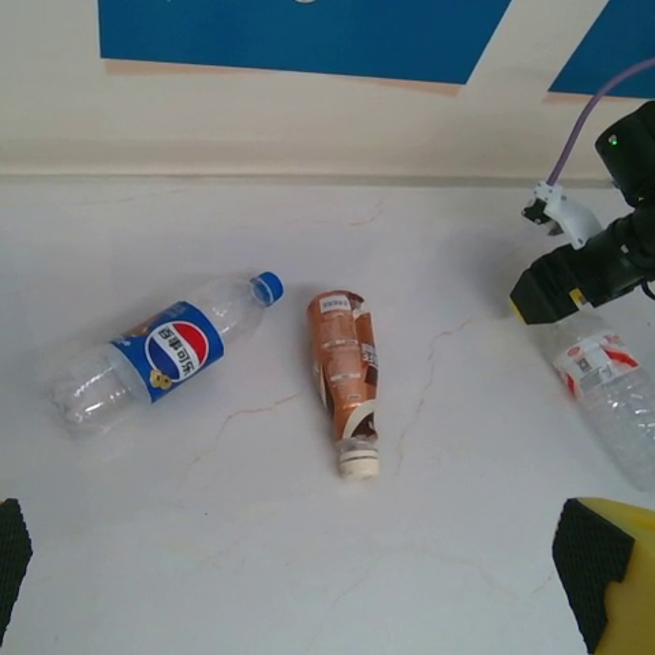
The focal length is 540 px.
How wide do my fingers need to spread to hold the red-and-white label at x=598, y=360 (inches)?
=> 1.8
Nearer to camera: the white cap, or the red-and-white label at x=598, y=360?
=> white cap
how far away is the red-and-white label at x=598, y=360 from the white cap at x=358, y=464
Give it in inches.
=> 10.9
